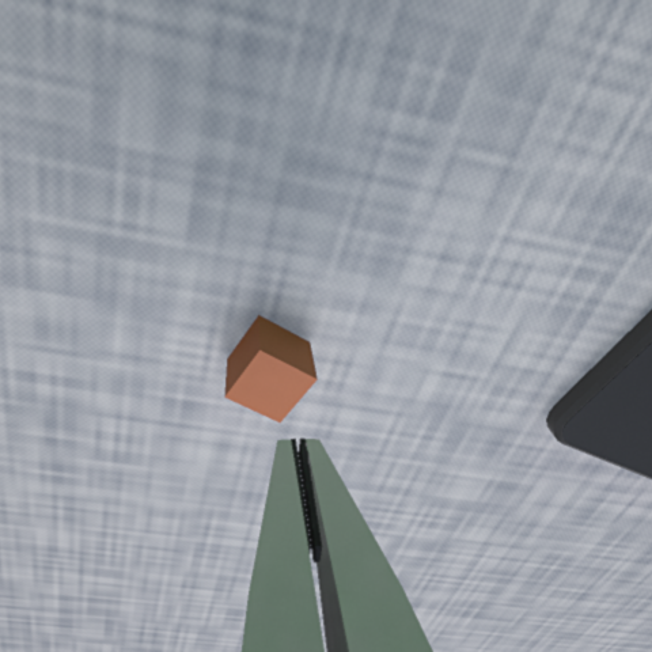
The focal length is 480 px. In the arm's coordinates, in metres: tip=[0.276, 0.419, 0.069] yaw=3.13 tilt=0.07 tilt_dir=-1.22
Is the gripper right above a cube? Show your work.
Cube: pixel (269, 370)
Spot straight below the gripper: (288, 370)
Offset right in the image ≈ -0.005 m
Offset up in the image ≈ 0.000 m
Image right, in the arm's axes = (cos(yaw), sin(yaw)) = (cos(3.13), sin(3.13)) = (-1.000, 0.012)
Image up, in the arm's axes = (-sin(yaw), cos(yaw)) = (-0.012, -1.000)
Move = offset right * image right + offset up * image up = -0.005 * (-1.000, 0.012) + 0.000 * (-0.012, -1.000) = (0.005, 0.000) m
Target = tip + move = (0.276, 0.419) + (0.005, 0.000) = (0.281, 0.419) m
Distance to move = sqrt(0.005^2 + 0.000^2) = 0.005 m
Lined up (within 0.02 m)? 0.005 < 0.02, so yes
